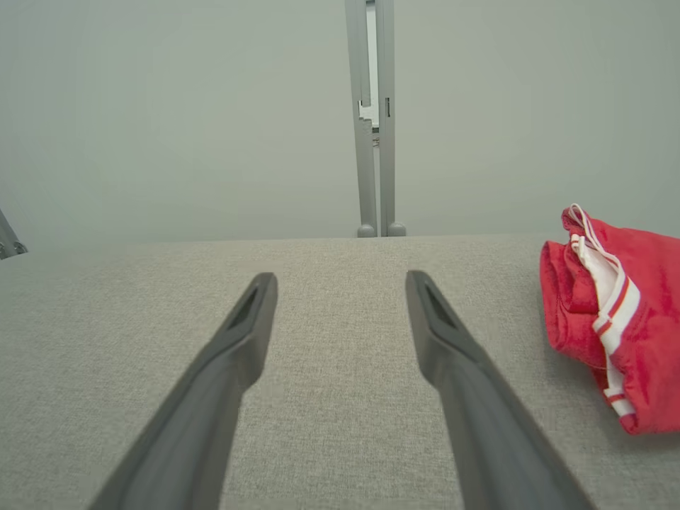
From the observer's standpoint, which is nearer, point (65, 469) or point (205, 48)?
point (65, 469)

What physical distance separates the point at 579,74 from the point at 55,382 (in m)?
0.834

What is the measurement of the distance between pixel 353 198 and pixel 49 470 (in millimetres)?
650

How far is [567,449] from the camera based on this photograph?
0.674 feet

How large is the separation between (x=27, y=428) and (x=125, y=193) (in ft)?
2.294

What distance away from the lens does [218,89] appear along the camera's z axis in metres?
0.683

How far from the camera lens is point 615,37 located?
56.5cm

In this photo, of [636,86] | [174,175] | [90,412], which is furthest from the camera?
[174,175]

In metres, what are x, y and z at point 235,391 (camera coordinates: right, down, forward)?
(-0.023, 0.030, 0.076)

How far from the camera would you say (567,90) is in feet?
2.010

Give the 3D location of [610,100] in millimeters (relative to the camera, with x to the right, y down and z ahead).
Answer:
(473, -269, 609)

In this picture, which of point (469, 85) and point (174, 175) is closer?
point (469, 85)

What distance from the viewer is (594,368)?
24.5 centimetres

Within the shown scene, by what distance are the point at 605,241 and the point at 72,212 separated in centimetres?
106.8

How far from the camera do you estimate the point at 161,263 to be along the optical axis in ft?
1.474

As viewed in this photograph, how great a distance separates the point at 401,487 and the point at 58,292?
0.436 metres

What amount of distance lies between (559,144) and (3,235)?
53.16 inches

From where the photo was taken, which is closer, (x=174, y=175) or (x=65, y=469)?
(x=65, y=469)

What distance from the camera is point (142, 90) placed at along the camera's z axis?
69.4 centimetres

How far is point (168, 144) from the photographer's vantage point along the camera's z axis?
0.748 metres

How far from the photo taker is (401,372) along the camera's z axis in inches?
10.18

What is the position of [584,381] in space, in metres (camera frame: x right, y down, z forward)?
(0.168, 0.087, 0.242)

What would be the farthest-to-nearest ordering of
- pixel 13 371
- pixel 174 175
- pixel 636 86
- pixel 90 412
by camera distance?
pixel 174 175 > pixel 636 86 > pixel 13 371 > pixel 90 412
